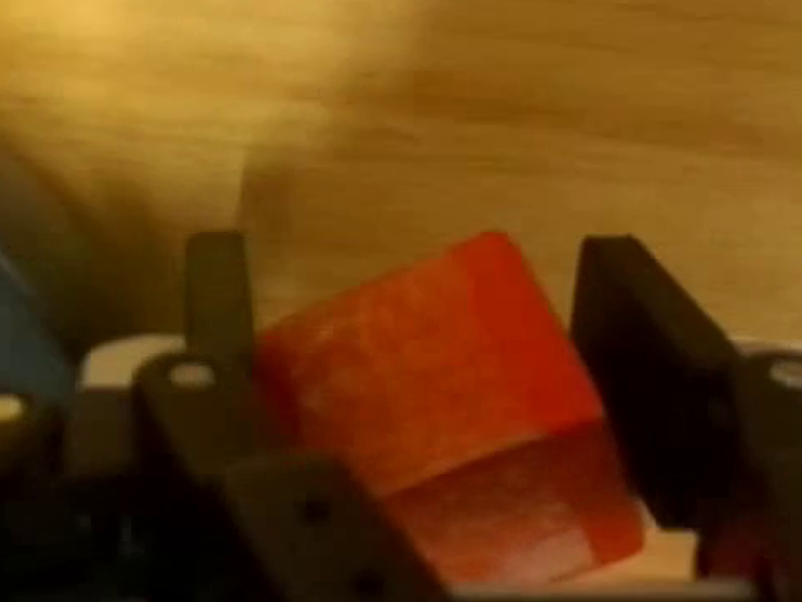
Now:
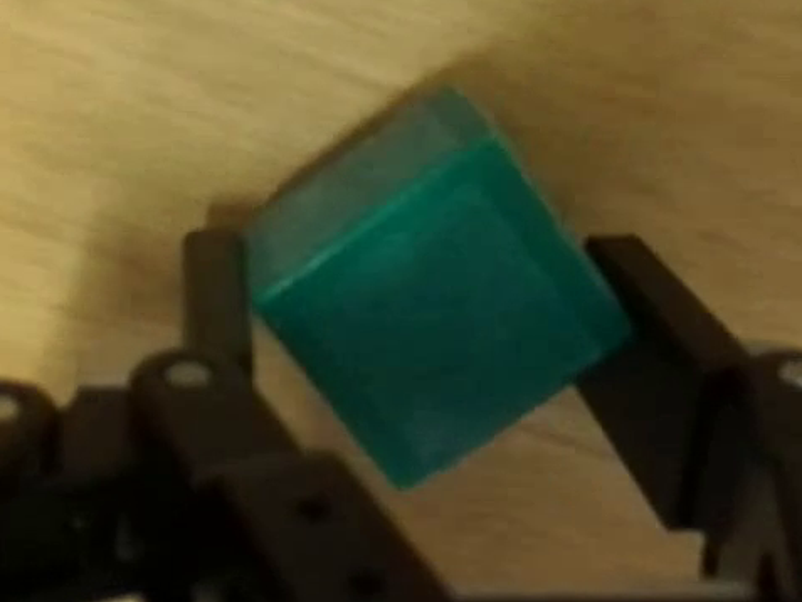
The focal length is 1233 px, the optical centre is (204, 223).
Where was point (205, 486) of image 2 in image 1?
on the gripper
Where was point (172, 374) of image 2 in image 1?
on the gripper
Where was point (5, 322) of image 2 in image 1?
out of view
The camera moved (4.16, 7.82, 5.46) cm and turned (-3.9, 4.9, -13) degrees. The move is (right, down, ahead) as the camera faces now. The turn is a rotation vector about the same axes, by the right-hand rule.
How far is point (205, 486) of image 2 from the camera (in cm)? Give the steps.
Match in image 1: it moves with the camera, so can't triangulate
Depth by eye ≈ 10.0 cm
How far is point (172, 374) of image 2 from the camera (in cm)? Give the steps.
Match in image 1: it moves with the camera, so can't triangulate
Depth by eye ≈ 12.4 cm
